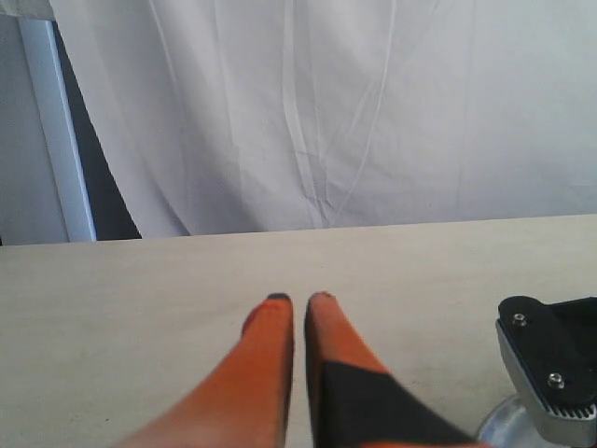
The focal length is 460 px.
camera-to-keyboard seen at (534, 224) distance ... not in the image
point (275, 210)–point (429, 254) distance ... 11.3 inches
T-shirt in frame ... no
distance point (236, 363) to point (110, 201) ... 39.6 inches
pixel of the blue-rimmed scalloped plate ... not in this picture
Euclidean the white curtain seen at (326, 112)–point (515, 91) ... 11.5 inches
